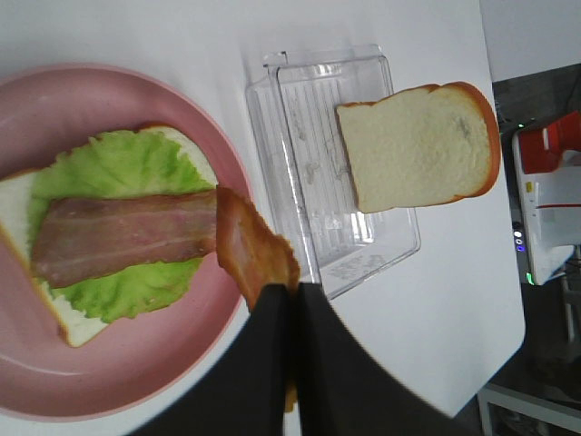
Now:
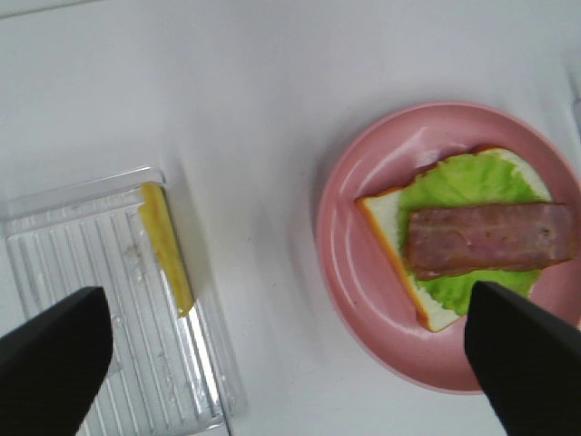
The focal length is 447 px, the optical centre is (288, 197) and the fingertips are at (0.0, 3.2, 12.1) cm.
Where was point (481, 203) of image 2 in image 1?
[142, 187]
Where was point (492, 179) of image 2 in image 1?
[155, 160]
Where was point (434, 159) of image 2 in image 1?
[89, 133]
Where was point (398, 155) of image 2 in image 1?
[38, 125]
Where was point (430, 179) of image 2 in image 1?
[77, 158]
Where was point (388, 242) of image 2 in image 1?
[13, 242]
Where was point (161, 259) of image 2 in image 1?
out of view
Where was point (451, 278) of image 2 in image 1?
[99, 279]
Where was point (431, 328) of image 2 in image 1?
[72, 343]
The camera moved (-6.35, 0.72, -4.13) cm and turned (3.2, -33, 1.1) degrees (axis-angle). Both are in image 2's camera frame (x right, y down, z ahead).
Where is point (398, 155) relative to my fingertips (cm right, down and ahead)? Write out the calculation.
Same point in image 1: (38, 125)
Lens distortion: small
With the camera's turn undone = (38, 125) rotated by (-3.2, 33, -1.1) degrees = (317, 160)
Shift in x = 317 - 398 = -81 px
Pixels from centre = 317 - 288 = 29 px
Depth = (focal length * move right - pixels from centre * move ahead) / shift = (447 * (-6.35) - 29 * (-4.13)) / (-81) = (-2838.45 - (-119.77)) / (-81) = -2718.68 / (-81) = 33.6 cm
Right of the camera = (x - centre x) * depth / focal length = (398 - 288) * 33.6 / 447 = 8.3 cm
Down from the camera = (y - centre y) * depth / focal length = (155 - 197) * 33.6 / 447 = -3.2 cm
Offset = (right, down, depth) - fingertips = (8.3, -3.2, 33.6) - (0.0, 3.2, 12.1) = (8.3, -6.4, 21.5) cm
Between the fingers? no
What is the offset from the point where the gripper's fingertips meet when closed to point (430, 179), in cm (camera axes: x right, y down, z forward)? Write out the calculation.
Same point in image 1: (77, 158)
Lens distortion: small
With the camera's turn undone = (77, 158) rotated by (-3.2, 33, -1.1) degrees = (349, 187)
Shift in x = 349 - 430 = -81 px
Pixels from centre = 349 - 288 = 61 px
Depth = (focal length * move right - pixels from centre * move ahead) / shift = (447 * (-6.35) - 61 * (-4.13)) / (-81) = (-2838.45 - (-251.93)) / (-81) = -2586.52 / (-81) = 31.9 cm
Right of the camera = (x - centre x) * depth / focal length = (430 - 288) * 31.9 / 447 = 10.1 cm
Down from the camera = (y - centre y) * depth / focal length = (179 - 197) * 31.9 / 447 = -1.3 cm
Offset = (right, down, depth) - fingertips = (10.1, -1.3, 31.9) - (0.0, 3.2, 12.1) = (10.1, -4.5, 19.8) cm
Between the fingers? no
